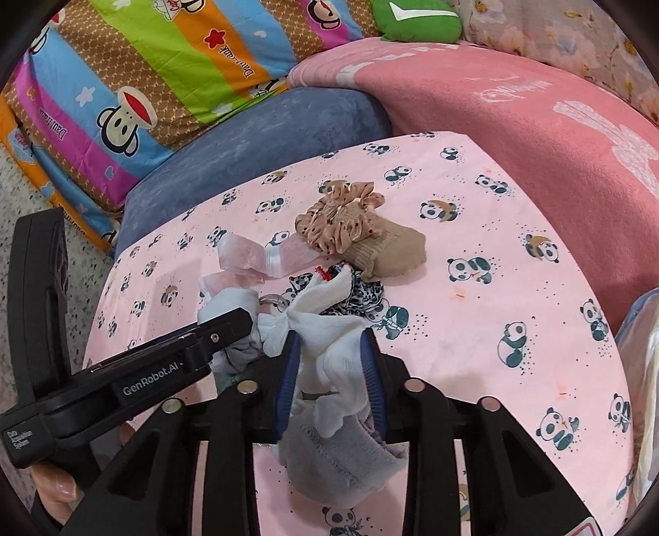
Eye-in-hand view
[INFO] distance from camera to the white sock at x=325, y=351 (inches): 4.6
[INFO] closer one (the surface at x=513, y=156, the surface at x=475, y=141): surface at x=513, y=156
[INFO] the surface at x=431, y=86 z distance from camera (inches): 12.4
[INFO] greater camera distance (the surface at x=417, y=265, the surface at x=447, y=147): surface at x=447, y=147
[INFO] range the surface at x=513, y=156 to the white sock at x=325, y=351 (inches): 13.9
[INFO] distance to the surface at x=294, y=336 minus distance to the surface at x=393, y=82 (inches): -10.6
